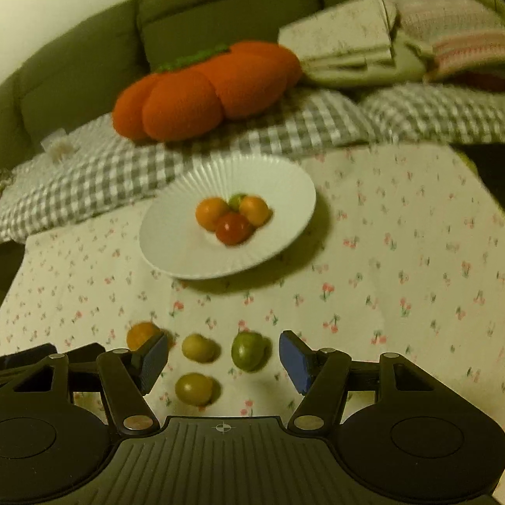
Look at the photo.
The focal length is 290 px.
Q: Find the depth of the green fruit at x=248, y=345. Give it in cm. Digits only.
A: 22.9
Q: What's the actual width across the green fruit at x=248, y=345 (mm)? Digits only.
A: 27
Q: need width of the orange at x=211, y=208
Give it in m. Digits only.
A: 0.041
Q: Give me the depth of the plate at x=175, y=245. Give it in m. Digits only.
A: 0.339
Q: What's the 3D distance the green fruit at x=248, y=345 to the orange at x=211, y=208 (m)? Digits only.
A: 0.172
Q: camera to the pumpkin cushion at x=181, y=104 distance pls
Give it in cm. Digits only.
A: 37.6
